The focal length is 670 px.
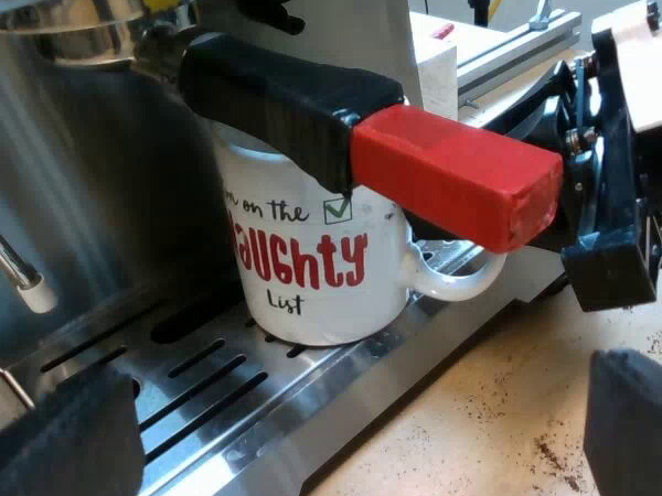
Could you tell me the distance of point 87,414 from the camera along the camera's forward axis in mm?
102

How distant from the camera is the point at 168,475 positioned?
24.8cm

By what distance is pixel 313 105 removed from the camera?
167mm

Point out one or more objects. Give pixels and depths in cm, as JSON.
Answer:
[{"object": "espresso machine", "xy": [104, 189], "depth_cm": 30.7}, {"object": "holder", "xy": [280, 99], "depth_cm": 17.4}]

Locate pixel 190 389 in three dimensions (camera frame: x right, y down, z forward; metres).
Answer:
(-0.059, 0.060, 0.283)

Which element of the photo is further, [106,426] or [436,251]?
[436,251]

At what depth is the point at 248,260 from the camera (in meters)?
0.278

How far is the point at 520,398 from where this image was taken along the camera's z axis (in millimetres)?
330

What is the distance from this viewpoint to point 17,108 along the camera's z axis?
10.59 inches

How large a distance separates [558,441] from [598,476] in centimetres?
21.0

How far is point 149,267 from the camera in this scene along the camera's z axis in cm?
33.9

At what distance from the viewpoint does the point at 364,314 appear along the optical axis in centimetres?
28.6

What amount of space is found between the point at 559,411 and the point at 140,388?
19.5cm

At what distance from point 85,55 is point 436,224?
0.136m

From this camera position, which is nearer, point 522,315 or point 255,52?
point 255,52

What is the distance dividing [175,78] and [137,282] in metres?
0.157

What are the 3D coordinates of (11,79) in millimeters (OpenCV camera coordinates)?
(-123, -65, 263)

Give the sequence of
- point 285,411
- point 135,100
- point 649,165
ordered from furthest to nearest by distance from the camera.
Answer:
1. point 135,100
2. point 285,411
3. point 649,165
